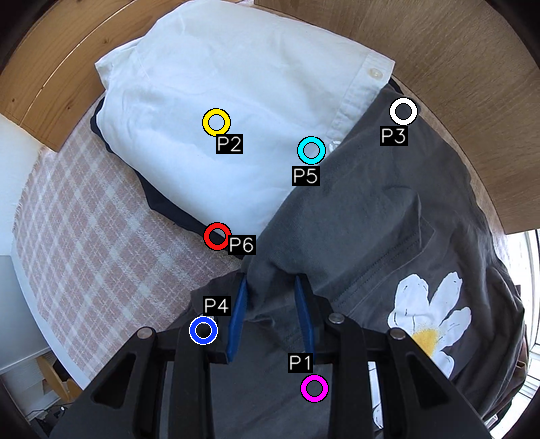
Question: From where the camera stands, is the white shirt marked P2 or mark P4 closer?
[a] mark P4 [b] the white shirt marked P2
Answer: a

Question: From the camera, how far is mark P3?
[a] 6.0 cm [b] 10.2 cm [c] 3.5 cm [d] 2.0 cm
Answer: b

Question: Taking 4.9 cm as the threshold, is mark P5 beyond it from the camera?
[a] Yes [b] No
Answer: a

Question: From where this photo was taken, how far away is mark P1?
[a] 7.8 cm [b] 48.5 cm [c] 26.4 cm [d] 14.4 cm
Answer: d

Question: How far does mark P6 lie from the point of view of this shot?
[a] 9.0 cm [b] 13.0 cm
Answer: b

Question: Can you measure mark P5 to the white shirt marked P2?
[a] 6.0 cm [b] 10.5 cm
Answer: a

